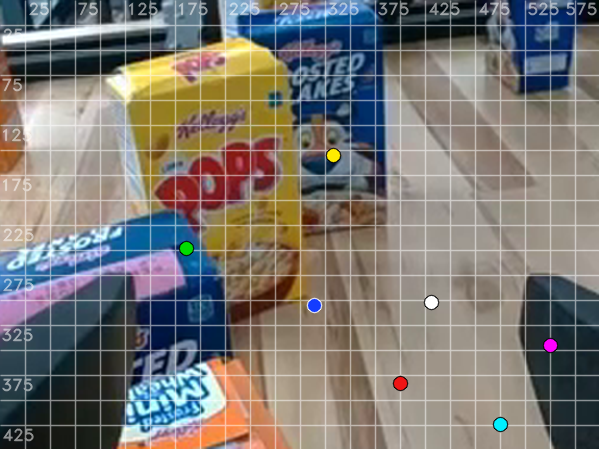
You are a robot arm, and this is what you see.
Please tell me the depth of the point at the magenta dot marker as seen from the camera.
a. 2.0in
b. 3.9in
b

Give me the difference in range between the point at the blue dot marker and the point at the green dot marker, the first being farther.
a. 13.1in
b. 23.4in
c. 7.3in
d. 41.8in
c

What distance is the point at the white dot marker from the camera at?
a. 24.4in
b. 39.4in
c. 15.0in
c

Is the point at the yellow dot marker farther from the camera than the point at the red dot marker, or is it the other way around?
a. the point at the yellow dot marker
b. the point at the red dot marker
a

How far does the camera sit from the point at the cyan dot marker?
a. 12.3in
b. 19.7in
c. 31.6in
a

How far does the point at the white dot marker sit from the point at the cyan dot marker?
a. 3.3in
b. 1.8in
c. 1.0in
a

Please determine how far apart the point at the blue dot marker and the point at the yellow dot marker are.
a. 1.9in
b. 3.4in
b

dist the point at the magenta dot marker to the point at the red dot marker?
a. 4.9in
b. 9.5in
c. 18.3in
b

